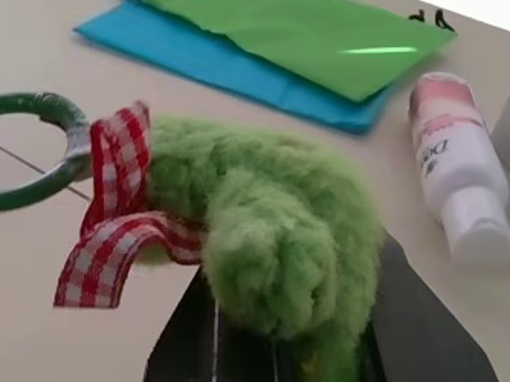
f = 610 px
To pick up the white tube, how wide is it across?
A) 0.07m
B) 0.04m

B

What's the range from the camera to the white tube?
A) 0.42m
B) 0.29m
C) 0.20m
D) 0.62m

B

